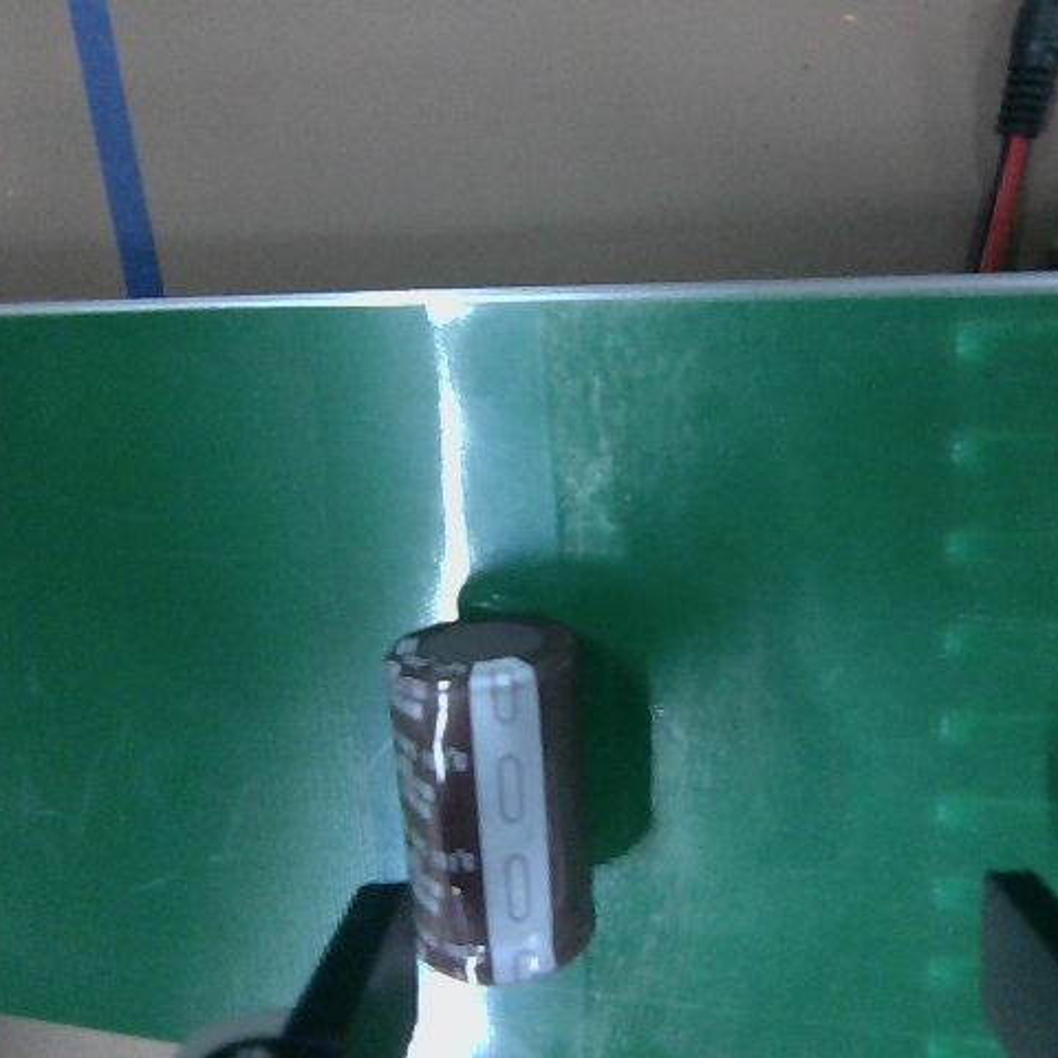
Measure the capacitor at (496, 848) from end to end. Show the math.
Real span ≈ 5.7 cm
Opposite edges: (478, 622), (508, 983)
Span in pixels = √((508 - 478)² + (983 - 622)²) = 362 px
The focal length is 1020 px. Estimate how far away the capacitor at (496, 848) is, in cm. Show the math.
Depth = focal length · real span / span in pixels = 1020 · 5.7 / 362 = 16.1 cm
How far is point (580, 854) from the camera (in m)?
0.17
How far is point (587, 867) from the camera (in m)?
0.17
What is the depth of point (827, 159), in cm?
20.9
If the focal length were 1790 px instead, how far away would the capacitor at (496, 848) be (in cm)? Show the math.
Depth = focal length · real span / span in pixels = 1790 · 5.7 / 362 = 28.2 cm
